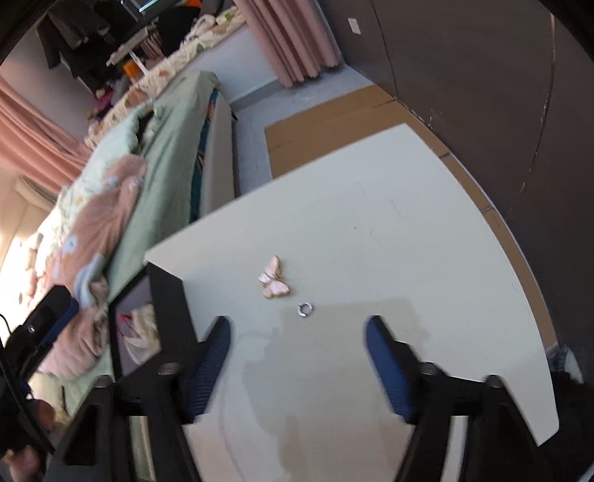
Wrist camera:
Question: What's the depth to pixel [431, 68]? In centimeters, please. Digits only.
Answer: 54.3

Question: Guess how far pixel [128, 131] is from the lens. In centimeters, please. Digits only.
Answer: 65.6

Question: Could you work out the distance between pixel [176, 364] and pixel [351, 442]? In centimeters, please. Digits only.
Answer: 15.1

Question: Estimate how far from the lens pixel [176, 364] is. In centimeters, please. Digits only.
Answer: 7.2

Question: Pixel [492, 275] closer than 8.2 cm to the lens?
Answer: No

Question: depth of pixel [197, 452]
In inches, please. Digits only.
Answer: 6.6

